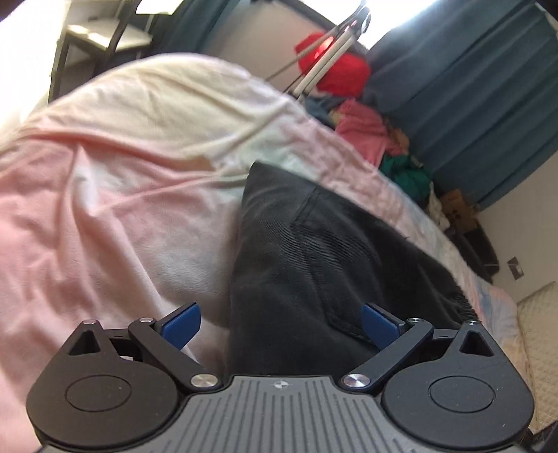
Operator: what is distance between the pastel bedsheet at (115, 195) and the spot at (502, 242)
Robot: Roughly 89.0 inches.
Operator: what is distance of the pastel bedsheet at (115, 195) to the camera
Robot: Roughly 6.7 inches.
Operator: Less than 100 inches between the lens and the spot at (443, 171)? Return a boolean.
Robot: True
